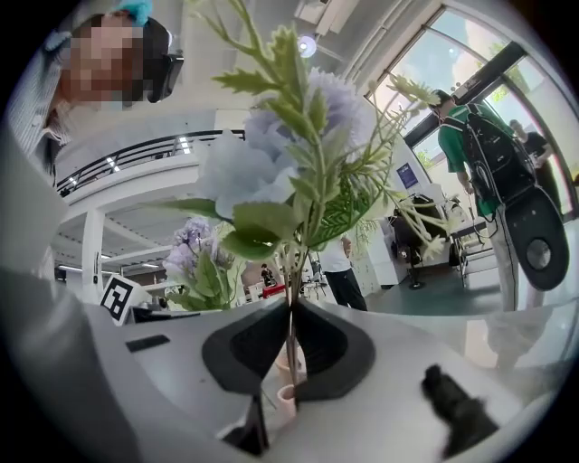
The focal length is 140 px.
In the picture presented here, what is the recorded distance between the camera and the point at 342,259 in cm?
147.7

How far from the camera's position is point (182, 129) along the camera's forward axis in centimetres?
365.3

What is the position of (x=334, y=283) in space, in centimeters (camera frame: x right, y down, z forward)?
(52.8, 62.9, 156.0)

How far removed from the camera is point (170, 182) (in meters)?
1.557

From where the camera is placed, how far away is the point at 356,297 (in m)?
1.381

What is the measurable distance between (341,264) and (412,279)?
1.939 metres

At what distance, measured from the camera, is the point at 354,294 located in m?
1.393

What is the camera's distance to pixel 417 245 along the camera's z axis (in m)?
1.860

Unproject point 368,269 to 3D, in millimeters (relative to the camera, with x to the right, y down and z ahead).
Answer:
(1940, 953, 3075)

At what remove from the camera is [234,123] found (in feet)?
9.012

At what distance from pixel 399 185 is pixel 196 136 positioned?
4.439 meters

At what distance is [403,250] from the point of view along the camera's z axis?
1931 mm

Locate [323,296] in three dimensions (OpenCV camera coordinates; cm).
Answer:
(114.0, 225.0, 444.4)

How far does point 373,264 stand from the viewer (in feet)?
9.628
